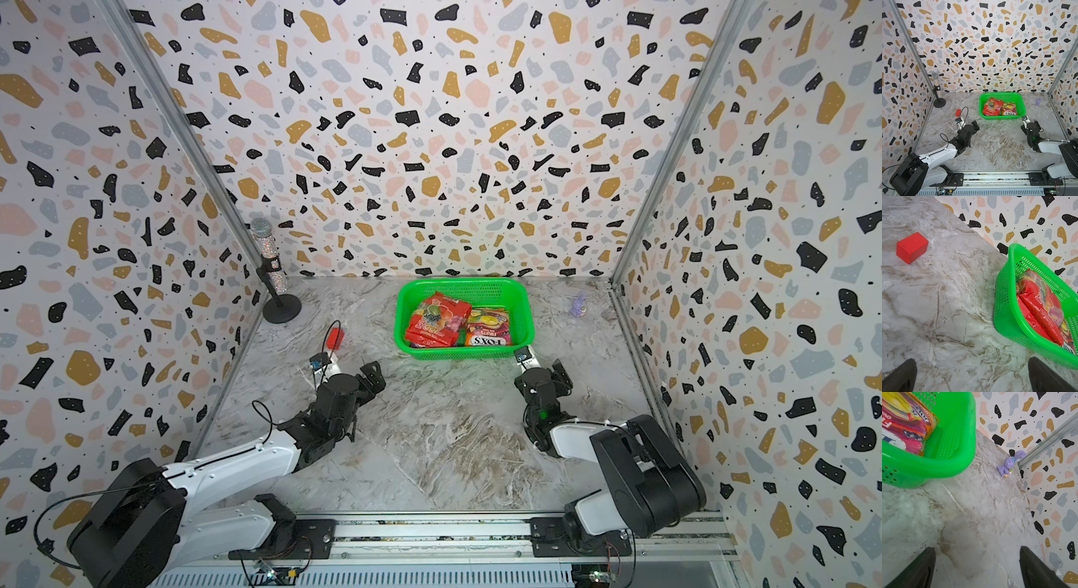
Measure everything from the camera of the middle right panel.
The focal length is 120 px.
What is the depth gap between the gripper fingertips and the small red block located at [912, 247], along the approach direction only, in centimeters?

16.5 cm

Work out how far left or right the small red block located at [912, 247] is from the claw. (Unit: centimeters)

left 10.9 cm

